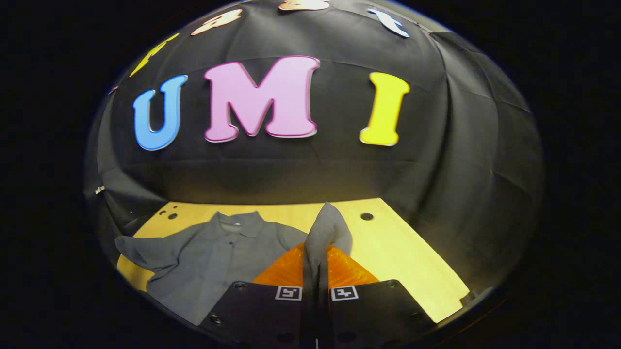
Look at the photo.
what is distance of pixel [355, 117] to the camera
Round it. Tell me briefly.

Maybe 45 centimeters.

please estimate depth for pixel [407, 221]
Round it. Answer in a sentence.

It's roughly 67 centimeters from the lens.

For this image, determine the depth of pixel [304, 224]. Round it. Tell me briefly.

Close to 51 centimeters.

